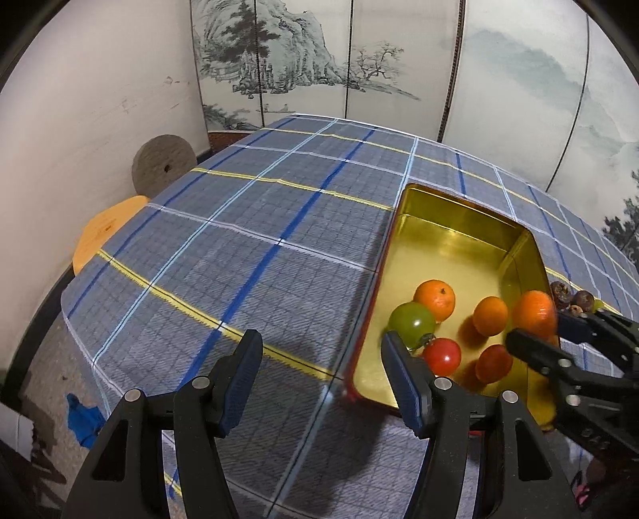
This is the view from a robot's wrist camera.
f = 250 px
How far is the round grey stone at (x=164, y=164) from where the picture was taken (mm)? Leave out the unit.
1168
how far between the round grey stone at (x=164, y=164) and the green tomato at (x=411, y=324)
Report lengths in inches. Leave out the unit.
62.2
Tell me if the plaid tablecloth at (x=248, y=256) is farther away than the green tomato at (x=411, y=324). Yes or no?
Yes.
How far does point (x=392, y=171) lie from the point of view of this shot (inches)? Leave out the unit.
14.5
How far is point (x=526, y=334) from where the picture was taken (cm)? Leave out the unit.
10.7
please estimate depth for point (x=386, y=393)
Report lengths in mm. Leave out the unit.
160
